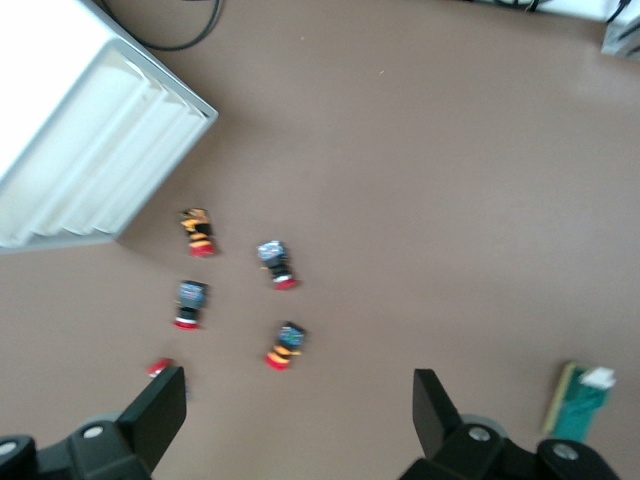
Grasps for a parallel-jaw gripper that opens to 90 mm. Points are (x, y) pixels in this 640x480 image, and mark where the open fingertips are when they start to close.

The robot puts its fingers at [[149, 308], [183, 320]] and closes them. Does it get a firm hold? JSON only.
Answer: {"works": false, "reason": "finger_hits_object"}

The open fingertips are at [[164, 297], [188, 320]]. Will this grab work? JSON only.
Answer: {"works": false, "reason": "finger_hits_object"}

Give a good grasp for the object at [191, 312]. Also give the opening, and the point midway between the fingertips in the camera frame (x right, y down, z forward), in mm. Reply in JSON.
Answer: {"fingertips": [[176, 303], [206, 309]], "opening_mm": 53, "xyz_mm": [-223, 106, 658]}

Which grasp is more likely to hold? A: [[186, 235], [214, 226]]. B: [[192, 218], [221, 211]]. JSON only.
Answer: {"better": "A", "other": "finger_hits_object"}

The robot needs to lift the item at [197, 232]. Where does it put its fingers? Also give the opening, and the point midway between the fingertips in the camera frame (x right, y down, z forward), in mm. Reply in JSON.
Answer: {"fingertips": [[200, 205], [200, 258]], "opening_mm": 89, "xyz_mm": [-205, -20, 647]}

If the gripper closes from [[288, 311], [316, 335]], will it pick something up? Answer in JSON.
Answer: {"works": false, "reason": "slips"}

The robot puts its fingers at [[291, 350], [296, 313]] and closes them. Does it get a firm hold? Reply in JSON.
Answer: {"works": false, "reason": "finger_hits_object"}

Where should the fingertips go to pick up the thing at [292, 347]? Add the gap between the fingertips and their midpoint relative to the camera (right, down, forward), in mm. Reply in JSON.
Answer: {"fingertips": [[273, 337], [301, 352]], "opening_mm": 53, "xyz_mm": [-60, 170, 650]}

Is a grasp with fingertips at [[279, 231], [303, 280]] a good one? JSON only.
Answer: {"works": false, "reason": "slips"}

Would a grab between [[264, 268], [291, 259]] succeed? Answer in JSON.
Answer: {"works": true}

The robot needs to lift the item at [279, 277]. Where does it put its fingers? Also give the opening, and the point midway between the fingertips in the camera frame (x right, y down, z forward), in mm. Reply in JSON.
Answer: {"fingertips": [[264, 270], [293, 259]], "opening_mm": 53, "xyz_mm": [-74, 34, 642]}

